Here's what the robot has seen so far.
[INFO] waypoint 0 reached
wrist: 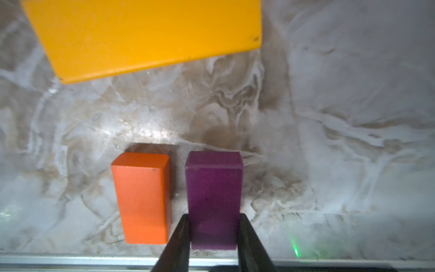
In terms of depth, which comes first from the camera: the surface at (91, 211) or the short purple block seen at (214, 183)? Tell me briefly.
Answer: Should be the short purple block seen at (214, 183).
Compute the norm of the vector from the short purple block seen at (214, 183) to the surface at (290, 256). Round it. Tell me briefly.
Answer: Looks like 5 inches.
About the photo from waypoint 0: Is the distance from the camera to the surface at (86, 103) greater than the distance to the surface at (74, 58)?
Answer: Yep
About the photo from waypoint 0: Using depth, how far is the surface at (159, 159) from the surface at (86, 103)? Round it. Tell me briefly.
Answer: approx 2 inches
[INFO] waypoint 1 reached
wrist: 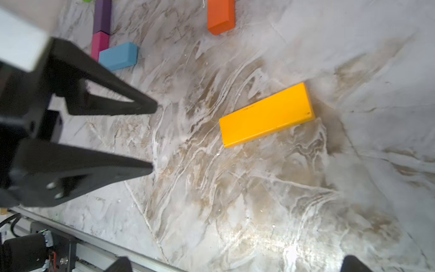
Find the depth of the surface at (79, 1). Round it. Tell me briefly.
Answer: The surface at (79, 1) sits about 19 inches away.
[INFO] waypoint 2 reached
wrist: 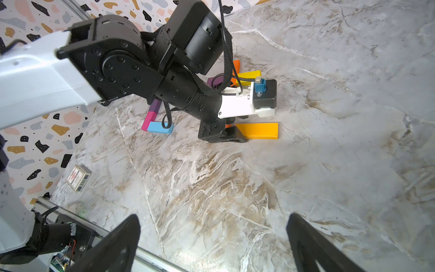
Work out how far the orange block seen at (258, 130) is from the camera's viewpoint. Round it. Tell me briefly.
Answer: Depth: 12 inches.
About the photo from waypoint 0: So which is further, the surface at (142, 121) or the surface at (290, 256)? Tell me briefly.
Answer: The surface at (290, 256) is the more distant one.
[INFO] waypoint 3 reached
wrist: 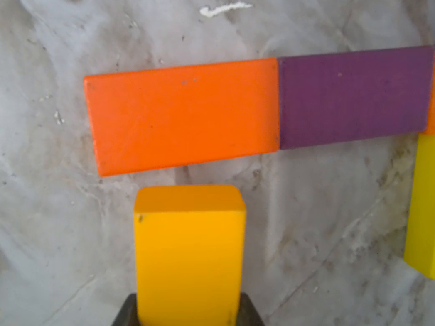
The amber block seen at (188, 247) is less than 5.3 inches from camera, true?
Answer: Yep
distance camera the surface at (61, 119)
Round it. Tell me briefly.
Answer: It's about 4 inches away.
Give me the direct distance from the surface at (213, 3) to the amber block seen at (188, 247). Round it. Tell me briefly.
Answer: About 3 inches, straight-line.
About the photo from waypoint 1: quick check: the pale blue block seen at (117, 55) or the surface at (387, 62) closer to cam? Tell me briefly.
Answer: That's the surface at (387, 62).
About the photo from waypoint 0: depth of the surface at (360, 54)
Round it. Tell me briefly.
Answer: It's about 3 inches away.
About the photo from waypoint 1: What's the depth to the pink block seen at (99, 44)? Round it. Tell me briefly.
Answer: Depth: 15 inches.
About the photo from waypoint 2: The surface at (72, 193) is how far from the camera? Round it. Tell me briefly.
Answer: The surface at (72, 193) sits about 20 inches away.
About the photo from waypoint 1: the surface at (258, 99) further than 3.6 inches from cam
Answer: Yep
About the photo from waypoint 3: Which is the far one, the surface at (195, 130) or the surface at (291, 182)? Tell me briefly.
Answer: The surface at (291, 182), it's more distant.
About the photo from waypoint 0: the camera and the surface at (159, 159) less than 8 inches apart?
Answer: Yep
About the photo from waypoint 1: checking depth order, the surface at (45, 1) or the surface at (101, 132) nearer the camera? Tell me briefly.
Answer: The surface at (45, 1) is nearer.
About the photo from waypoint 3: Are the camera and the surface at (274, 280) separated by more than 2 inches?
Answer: Yep
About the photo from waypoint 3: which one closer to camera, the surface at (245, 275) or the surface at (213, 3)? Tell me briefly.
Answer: The surface at (213, 3) is the nearer one.
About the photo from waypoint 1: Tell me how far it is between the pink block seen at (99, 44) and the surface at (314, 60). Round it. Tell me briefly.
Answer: They're about 14 inches apart.
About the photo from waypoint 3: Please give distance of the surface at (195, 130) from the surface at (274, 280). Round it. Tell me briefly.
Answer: About 3 inches, straight-line.
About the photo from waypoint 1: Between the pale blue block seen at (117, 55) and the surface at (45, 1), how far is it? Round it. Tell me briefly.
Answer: Just about 11 inches.
